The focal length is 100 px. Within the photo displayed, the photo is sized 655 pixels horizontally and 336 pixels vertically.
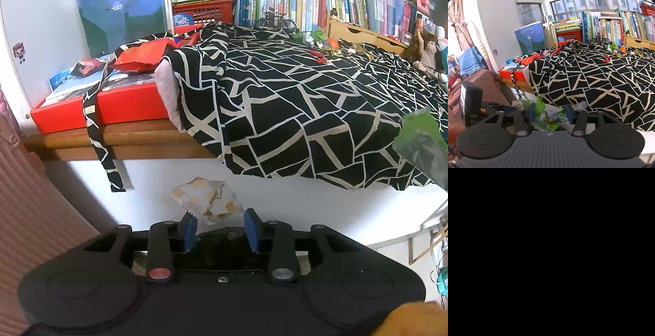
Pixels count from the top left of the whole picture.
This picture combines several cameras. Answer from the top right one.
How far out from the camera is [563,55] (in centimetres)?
53.1

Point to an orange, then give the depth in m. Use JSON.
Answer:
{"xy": [622, 50], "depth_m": 0.477}

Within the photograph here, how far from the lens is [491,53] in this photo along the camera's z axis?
49.6cm

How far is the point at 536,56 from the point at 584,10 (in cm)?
83.9

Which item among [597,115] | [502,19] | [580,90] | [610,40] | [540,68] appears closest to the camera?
[597,115]

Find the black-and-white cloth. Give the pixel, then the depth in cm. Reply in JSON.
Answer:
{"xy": [596, 77], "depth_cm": 34.1}

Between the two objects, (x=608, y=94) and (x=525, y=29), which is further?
(x=525, y=29)

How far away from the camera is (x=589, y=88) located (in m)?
0.304

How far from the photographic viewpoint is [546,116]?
123 mm

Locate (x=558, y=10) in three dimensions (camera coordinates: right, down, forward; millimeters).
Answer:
(97, -832, 882)

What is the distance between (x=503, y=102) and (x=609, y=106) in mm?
578

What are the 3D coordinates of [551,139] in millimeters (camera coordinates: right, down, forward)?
(0, 34, 50)

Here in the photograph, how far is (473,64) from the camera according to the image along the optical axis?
19.41 inches

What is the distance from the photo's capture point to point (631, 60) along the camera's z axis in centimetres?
38.4

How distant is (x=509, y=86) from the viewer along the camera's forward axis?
58.5cm

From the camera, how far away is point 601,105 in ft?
0.872

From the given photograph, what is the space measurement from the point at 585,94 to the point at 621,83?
0.498 feet

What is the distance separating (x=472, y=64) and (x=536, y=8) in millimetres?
813

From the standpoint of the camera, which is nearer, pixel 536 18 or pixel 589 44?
pixel 589 44
